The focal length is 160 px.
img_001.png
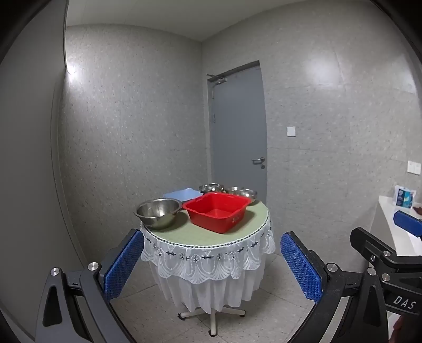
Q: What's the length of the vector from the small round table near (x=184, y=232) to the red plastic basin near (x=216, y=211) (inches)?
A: 8.7 in.
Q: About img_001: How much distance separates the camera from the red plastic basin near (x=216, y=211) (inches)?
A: 30.7 in.
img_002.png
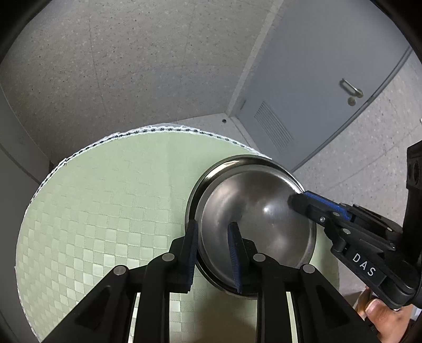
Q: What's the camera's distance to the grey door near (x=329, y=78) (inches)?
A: 26.5 in.
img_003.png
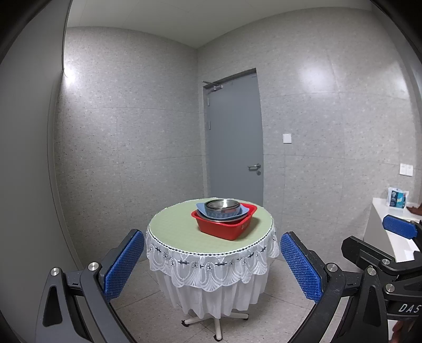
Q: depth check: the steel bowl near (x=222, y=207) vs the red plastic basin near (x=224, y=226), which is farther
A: The steel bowl.
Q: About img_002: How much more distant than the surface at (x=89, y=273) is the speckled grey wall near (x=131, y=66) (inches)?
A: 22.0 in.
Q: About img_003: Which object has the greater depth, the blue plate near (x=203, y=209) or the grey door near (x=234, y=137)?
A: The grey door.
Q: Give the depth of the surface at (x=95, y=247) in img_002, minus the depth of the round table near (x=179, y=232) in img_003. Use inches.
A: -22.4 in.
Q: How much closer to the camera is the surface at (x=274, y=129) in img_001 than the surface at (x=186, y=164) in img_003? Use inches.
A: 24.3 in.
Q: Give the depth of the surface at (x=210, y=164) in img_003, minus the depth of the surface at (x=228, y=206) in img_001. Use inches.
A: 66.9 in.
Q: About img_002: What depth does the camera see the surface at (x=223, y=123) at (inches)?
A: 61.1 in.
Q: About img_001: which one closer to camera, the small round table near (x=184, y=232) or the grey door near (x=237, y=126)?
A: The small round table.
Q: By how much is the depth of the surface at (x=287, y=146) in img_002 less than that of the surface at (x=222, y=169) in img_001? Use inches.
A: 45.6 in.
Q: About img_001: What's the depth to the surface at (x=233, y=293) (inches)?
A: 23.2 in.
